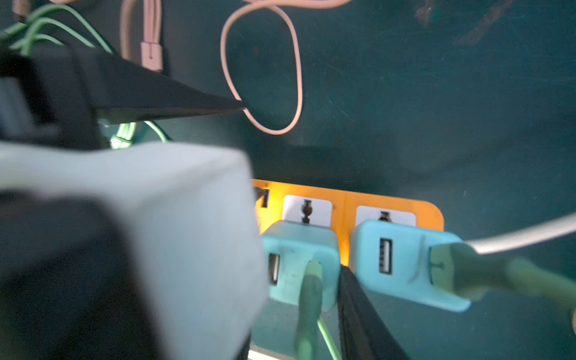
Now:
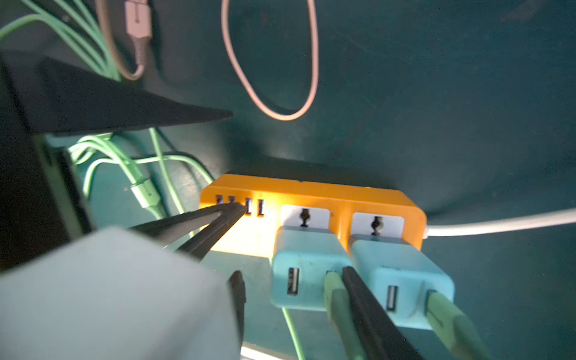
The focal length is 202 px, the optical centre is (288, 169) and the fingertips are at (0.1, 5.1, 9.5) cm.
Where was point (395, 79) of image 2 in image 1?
[369, 96]
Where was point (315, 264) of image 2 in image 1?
[296, 252]
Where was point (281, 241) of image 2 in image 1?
[271, 228]
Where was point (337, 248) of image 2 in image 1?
[331, 241]
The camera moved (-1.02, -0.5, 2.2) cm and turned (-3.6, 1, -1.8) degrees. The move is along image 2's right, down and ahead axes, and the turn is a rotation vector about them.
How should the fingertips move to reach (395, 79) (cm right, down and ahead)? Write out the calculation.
In image 1: (369, 96)
Lens distortion: small
Without the rotation = (369, 96) rotated by (3.6, -1, 1.8) degrees = (369, 84)
Parallax in x = 369 - 395 = -26 px
Pixels from centre = 369 - 288 = 81 px
Depth = (focal length * move right - pixels from centre * move ahead) / parallax = (202 * (-1.02) - 81 * 2.2) / (-26) = (-206.04 - 178.2) / (-26) = -384.24 / (-26) = 14.8 cm
Right of the camera ~ 7.8 cm
Down from the camera ~ -6.1 cm
From the fingertips = (right, down, depth) - fingertips = (7.8, -6.1, 14.8) - (0.1, 5.1, 9.5) = (7.7, -11.2, 5.3) cm
Between the fingers? no
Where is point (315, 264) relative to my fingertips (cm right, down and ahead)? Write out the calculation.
In image 1: (296, 252)
Lens distortion: small
Without the rotation = (296, 252) rotated by (3.6, -1, 1.8) degrees = (290, 238)
Parallax in y = 238 - 264 = -26 px
Pixels from centre = 238 - 169 = 69 px
Depth = (focal length * move down - pixels from centre * move ahead) / parallax = (202 * (-0.5) - 69 * 2.2) / (-26) = (-101 - 151.8) / (-26) = -252.8 / (-26) = 9.7 cm
Right of the camera ~ 1.3 cm
Down from the camera ~ 4.3 cm
From the fingertips = (right, down, depth) - fingertips = (1.3, 4.3, 9.7) - (0.1, 5.1, 9.5) = (1.2, -0.8, 0.2) cm
Between the fingers? maybe
